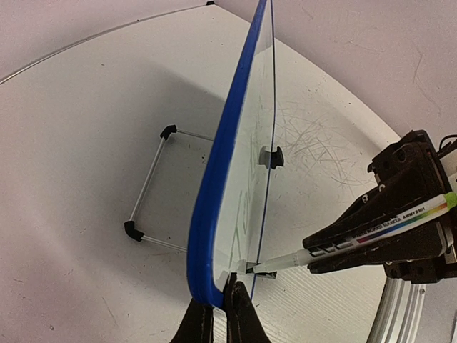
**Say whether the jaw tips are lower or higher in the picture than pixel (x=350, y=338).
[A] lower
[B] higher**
[B] higher

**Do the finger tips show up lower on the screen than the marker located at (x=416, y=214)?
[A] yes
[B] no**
[A] yes

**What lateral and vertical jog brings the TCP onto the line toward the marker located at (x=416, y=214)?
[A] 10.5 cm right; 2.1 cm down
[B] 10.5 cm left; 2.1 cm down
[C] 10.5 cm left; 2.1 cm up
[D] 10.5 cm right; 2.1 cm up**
[D] 10.5 cm right; 2.1 cm up

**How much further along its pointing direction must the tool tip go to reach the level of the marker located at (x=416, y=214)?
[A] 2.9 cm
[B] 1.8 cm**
[B] 1.8 cm

